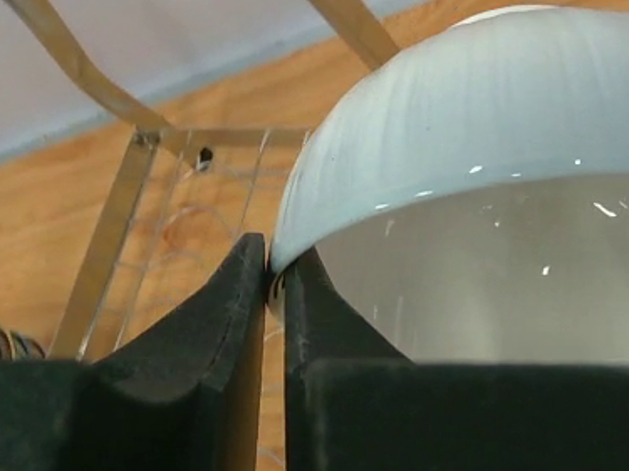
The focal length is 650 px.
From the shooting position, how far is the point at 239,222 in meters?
0.552

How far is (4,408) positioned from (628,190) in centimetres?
17.3

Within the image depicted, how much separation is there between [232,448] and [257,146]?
50.9 cm

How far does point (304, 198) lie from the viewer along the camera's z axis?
12.3cm

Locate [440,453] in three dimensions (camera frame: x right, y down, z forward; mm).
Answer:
(6, 10, 33)

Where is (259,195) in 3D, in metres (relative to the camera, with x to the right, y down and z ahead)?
(-0.047, -0.035, 0.551)

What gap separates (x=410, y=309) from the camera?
0.593 ft

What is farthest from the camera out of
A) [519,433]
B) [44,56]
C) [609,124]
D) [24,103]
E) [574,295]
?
[24,103]

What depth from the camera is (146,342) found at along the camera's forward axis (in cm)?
8.8

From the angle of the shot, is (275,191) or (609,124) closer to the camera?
(609,124)

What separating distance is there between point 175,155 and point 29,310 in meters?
0.226

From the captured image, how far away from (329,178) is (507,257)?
0.088 m

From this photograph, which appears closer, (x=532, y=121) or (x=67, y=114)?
(x=532, y=121)

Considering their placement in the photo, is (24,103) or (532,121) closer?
(532,121)

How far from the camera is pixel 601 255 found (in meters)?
0.180

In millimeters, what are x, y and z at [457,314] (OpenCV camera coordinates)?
(39, 21, 184)

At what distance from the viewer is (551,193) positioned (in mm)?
181

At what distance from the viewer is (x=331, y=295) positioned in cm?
10.7

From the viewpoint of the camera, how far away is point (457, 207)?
0.182 m

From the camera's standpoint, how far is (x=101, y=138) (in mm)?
704

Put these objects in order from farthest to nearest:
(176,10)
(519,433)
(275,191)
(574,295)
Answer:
(176,10)
(275,191)
(574,295)
(519,433)

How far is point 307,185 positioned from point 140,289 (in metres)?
0.493
